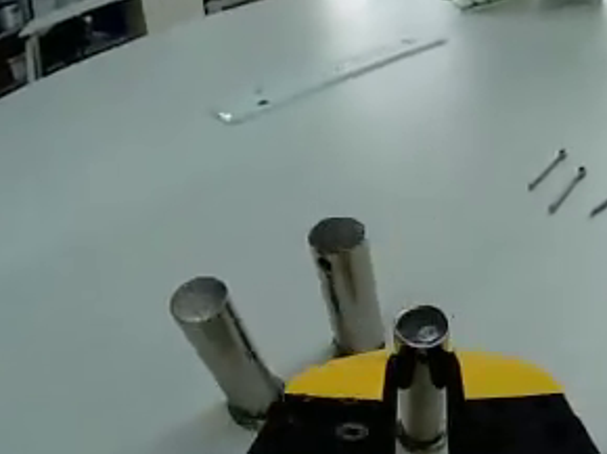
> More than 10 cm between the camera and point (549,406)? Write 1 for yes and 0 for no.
0
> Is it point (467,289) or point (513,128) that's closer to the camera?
point (467,289)
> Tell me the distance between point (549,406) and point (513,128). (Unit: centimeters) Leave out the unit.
27.6
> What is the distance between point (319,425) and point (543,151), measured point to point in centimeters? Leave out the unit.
26.6
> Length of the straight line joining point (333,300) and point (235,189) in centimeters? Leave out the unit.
16.4
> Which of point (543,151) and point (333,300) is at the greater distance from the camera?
point (543,151)
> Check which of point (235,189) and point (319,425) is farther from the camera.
point (235,189)
